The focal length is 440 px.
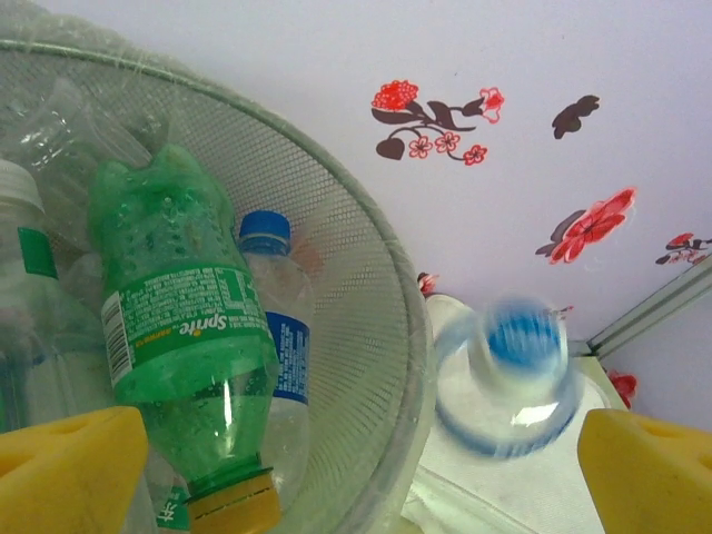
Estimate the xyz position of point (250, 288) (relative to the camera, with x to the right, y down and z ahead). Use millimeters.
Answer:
(-43, 9, 177)

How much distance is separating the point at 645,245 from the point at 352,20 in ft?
1.608

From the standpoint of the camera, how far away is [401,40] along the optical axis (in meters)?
0.280

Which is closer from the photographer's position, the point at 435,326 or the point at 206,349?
the point at 206,349

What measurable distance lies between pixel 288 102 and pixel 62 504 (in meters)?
0.270

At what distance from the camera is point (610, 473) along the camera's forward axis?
3.26 inches

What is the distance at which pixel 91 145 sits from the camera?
25.3cm

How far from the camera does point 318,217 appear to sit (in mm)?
258

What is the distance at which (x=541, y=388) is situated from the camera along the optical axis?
47.7 centimetres

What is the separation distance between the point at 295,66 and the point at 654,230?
0.487 metres

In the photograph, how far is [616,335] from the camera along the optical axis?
72.9cm

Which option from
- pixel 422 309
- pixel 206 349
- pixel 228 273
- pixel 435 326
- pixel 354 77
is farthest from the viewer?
pixel 435 326

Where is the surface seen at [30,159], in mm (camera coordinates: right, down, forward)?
(-180, -59, 239)

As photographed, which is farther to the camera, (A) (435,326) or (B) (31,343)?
(A) (435,326)

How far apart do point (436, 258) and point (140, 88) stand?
0.319 meters

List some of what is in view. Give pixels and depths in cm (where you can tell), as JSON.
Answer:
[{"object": "green bottle", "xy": [184, 356], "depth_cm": 14.6}, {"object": "clear bottle", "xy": [506, 378]}, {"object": "blue-capped bottle", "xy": [276, 323]}, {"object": "bin", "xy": [384, 323], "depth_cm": 20.5}]

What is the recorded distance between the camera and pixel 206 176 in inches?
7.94

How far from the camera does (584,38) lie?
310mm
